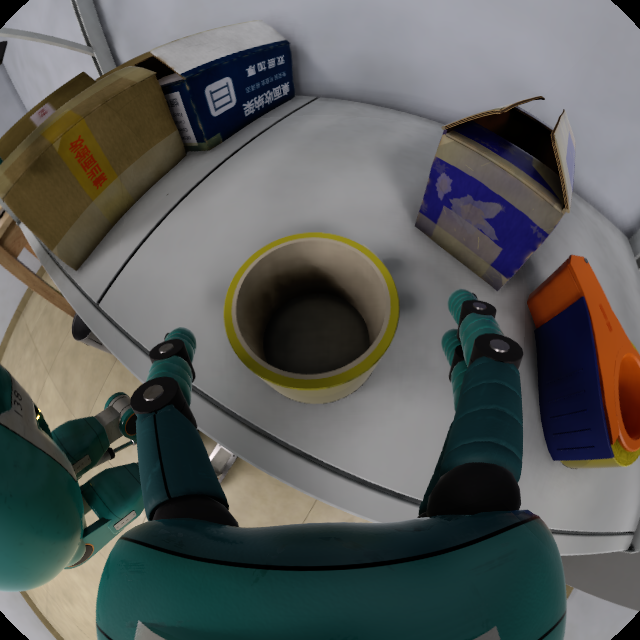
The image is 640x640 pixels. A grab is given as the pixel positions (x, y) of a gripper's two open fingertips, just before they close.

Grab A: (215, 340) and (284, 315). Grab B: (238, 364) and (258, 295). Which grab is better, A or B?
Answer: A

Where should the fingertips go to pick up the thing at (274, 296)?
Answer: [[224, 337], [273, 329]]

